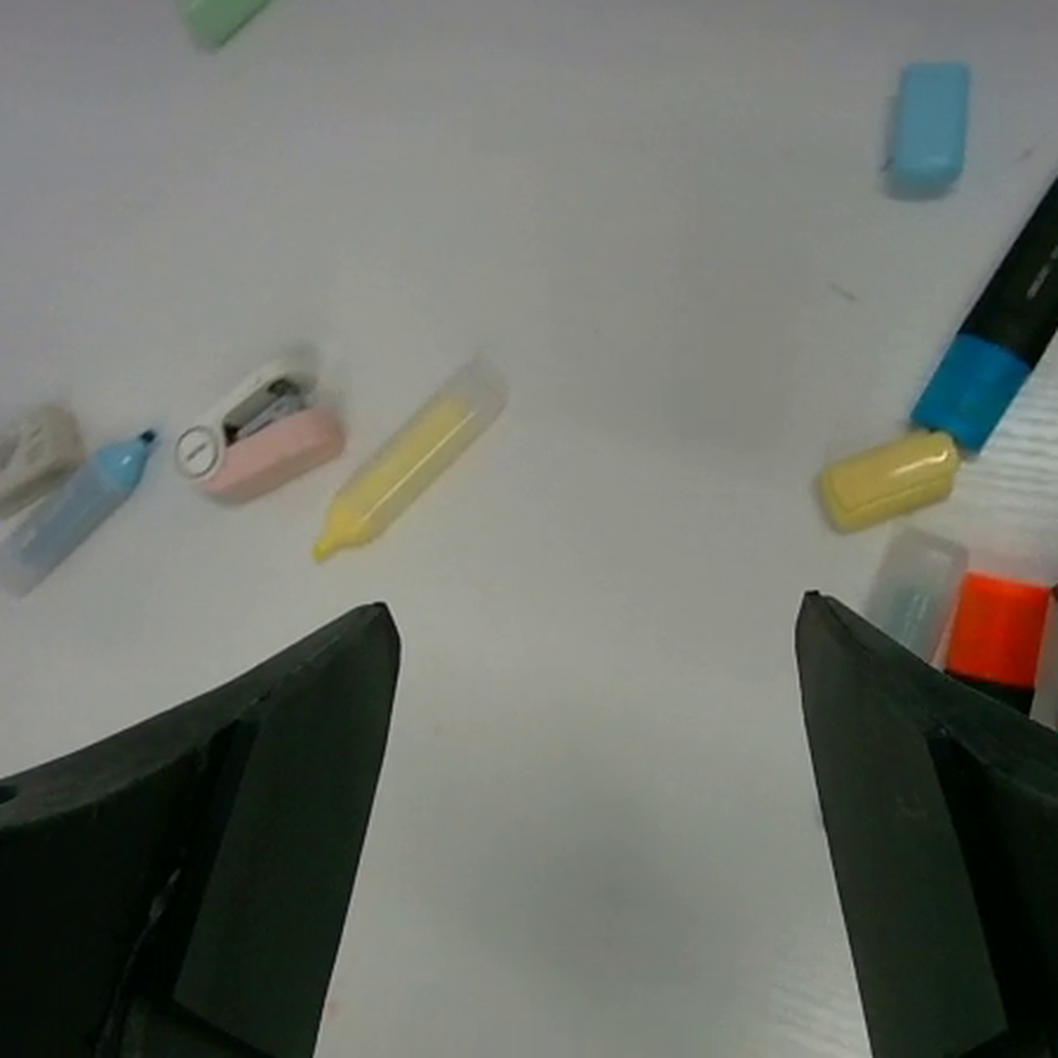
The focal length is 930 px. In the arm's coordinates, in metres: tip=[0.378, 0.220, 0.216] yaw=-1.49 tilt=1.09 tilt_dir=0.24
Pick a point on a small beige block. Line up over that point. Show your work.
Small beige block: at (19, 457)
Where the gripper would land: (774, 654)
Error right in the image ≈ -0.339 m
Error up in the image ≈ 0.094 m
Image right, in the arm's axes = (cos(yaw), sin(yaw)) = (cos(-1.49), sin(-1.49)) = (0.081, -0.997)
Image up, in the arm's axes = (-sin(yaw), cos(yaw)) = (0.997, 0.081)
Move = error right * image right + error up * image up = -0.339 * (0.081, -0.997) + 0.094 * (0.997, 0.081) = (0.066, 0.346) m
Goal = tip + move = (0.378, 0.220) + (0.066, 0.346) = (0.444, 0.566) m
Length of the move = sqrt(0.066^2 + 0.346^2) = 0.352 m
Lined up already (within 0.02 m)? 0.352 >= 0.02, so no
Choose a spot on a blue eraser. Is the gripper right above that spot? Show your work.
Blue eraser: at (929, 123)
Where the gripper would land: (774, 654)
Error right in the image ≈ 0.064 m
Error up in the image ≈ 0.176 m
Image right, in the arm's axes = (cos(yaw), sin(yaw)) = (cos(-1.49), sin(-1.49)) = (0.081, -0.997)
Image up, in the arm's axes = (-sin(yaw), cos(yaw)) = (0.997, 0.081)
Move = error right * image right + error up * image up = 0.064 * (0.081, -0.997) + 0.176 * (0.997, 0.081) = (0.181, -0.050) m
Goal = tip + move = (0.378, 0.220) + (0.181, -0.050) = (0.559, 0.170) m
Length of the move = sqrt(0.181^2 + (-0.050)^2) = 0.188 m
Lined up (within 0.02 m)? 0.188 >= 0.02, so no
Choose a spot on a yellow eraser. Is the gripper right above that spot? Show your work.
Yellow eraser: at (889, 478)
Where the gripper would land: (774, 654)
Error right in the image ≈ 0.043 m
Error up in the image ≈ 0.056 m
Image right, in the arm's axes = (cos(yaw), sin(yaw)) = (cos(-1.49), sin(-1.49)) = (0.081, -0.997)
Image up, in the arm's axes = (-sin(yaw), cos(yaw)) = (0.997, 0.081)
Move = error right * image right + error up * image up = 0.043 * (0.081, -0.997) + 0.056 * (0.997, 0.081) = (0.059, -0.038) m
Goal = tip + move = (0.378, 0.220) + (0.059, -0.038) = (0.437, 0.182) m
Length of the move = sqrt(0.059^2 + (-0.038)^2) = 0.070 m
Lined up (within 0.02 m)? 0.070 >= 0.02, so no
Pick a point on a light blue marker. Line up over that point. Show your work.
Light blue marker: at (76, 509)
Where the gripper would land: (774, 654)
Error right in the image ≈ -0.306 m
Error up in the image ≈ 0.069 m
Image right, in the arm's axes = (cos(yaw), sin(yaw)) = (cos(-1.49), sin(-1.49)) = (0.081, -0.997)
Image up, in the arm's axes = (-sin(yaw), cos(yaw)) = (0.997, 0.081)
Move = error right * image right + error up * image up = -0.306 * (0.081, -0.997) + 0.069 * (0.997, 0.081) = (0.044, 0.311) m
Goal = tip + move = (0.378, 0.220) + (0.044, 0.311) = (0.422, 0.531) m
Length of the move = sqrt(0.044^2 + 0.311^2) = 0.314 m
Lined up already (within 0.02 m)? 0.314 >= 0.02, so no
